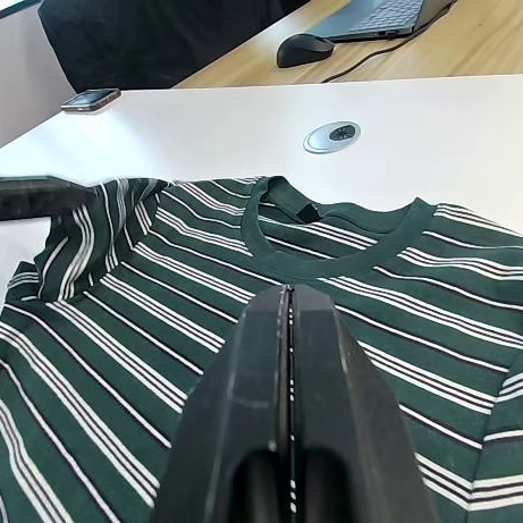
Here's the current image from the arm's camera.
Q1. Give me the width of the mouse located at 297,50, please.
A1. I'd estimate 4.4 centimeters.

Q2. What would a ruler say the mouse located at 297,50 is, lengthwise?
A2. Roughly 9.0 centimeters.

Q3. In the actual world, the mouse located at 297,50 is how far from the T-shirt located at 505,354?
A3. Around 56.7 centimeters.

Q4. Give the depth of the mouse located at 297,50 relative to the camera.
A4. That's 55.0 centimeters.

